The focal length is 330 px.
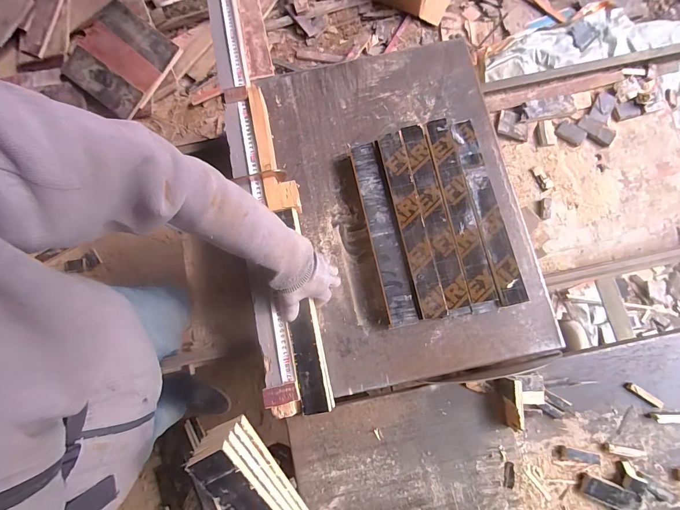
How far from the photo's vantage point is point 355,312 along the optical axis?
66.9 cm

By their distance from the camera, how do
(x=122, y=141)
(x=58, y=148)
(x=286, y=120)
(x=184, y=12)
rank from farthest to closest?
(x=184, y=12) → (x=286, y=120) → (x=122, y=141) → (x=58, y=148)

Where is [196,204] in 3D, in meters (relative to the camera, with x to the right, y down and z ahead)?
(-0.165, -0.058, 0.385)

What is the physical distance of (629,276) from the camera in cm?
126.7

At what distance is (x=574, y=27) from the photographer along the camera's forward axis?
5.023 ft

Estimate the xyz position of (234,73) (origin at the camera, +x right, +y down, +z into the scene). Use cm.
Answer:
(-22.2, -38.3, 70.6)

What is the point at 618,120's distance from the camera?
811 mm

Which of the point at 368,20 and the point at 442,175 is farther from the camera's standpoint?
the point at 368,20

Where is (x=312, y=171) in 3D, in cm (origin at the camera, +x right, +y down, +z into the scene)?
(-6.0, -18.1, 72.8)

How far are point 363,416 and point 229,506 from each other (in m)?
0.297

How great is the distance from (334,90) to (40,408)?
2.426 ft

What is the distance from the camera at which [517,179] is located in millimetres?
797

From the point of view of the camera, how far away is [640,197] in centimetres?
77.9

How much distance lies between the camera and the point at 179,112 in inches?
59.63

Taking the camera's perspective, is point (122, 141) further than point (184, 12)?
No

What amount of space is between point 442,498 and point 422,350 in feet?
0.864

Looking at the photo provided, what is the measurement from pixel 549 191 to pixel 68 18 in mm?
2182

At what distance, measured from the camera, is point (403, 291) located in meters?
0.633

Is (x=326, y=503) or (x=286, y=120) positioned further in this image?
(x=286, y=120)

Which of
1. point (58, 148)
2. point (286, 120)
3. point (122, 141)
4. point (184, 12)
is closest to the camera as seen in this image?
point (58, 148)

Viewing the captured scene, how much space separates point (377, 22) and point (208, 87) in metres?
0.828

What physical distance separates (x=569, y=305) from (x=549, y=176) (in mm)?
611

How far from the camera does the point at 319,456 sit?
626mm
